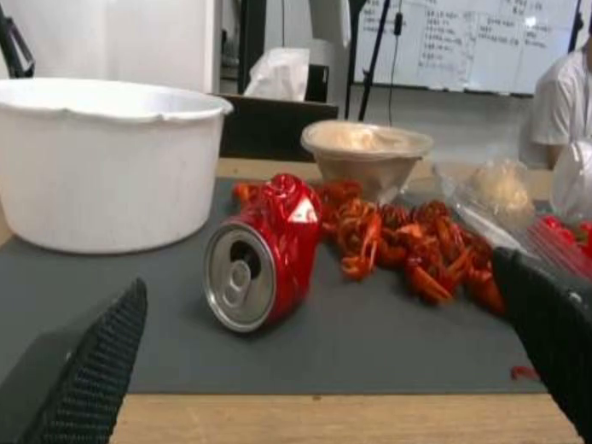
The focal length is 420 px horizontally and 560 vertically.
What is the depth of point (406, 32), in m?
2.534
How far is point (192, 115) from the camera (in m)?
0.334
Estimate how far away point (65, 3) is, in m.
0.708
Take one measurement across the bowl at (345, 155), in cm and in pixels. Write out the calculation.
True span ≈ 12.7 cm
Edges: (302, 146), (411, 171)
Span in pixels = √((411 - 302)² + (171 - 146)²) = 112 px
